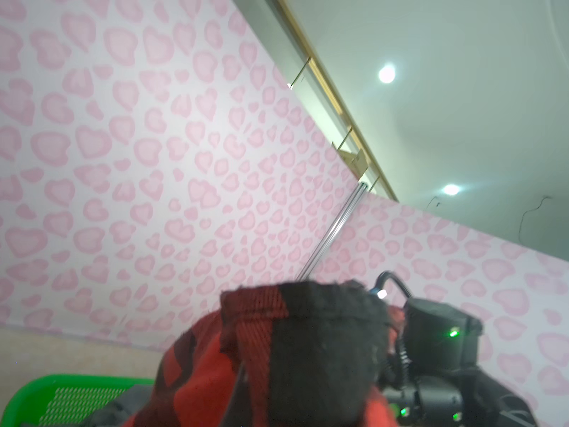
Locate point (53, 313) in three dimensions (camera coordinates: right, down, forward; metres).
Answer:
(-0.611, 0.247, 0.574)

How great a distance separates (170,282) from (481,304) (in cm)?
95.3

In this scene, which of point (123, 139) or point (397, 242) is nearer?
point (123, 139)

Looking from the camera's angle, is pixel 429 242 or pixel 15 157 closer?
pixel 15 157

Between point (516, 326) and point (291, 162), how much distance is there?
782mm

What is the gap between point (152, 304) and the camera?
0.735 meters

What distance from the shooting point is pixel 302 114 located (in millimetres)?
865

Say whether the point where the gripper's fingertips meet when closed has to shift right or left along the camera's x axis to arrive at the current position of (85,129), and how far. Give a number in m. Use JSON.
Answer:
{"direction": "left", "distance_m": 0.449}

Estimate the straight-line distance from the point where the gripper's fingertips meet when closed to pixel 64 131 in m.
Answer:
0.660

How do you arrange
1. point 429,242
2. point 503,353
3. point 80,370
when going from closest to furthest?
point 80,370 < point 503,353 < point 429,242

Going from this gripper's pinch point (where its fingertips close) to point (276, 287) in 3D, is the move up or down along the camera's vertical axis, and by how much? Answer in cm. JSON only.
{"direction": "up", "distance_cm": 3.0}

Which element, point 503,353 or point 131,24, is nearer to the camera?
point 131,24

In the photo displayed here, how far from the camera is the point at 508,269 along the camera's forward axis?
766mm

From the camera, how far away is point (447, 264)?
85.2cm

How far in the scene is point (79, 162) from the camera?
52.0cm

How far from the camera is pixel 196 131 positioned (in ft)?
2.176

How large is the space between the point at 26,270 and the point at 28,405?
0.297m

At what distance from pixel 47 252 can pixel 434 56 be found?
7.374ft

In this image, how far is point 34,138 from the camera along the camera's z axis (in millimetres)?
461

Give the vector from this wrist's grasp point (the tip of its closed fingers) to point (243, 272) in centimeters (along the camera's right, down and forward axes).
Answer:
(-15.4, 16.4, 83.0)

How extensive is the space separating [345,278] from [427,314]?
77.6cm

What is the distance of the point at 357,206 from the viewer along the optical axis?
1139mm

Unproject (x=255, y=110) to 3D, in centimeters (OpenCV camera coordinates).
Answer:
(-9.5, -30.6, 75.6)

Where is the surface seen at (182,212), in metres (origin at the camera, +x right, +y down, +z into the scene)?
(-0.316, -0.003, 0.708)

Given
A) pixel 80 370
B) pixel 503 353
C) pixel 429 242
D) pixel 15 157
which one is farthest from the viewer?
pixel 429 242

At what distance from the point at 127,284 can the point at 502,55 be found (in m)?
2.148

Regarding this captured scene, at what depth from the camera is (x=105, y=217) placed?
58.5 centimetres
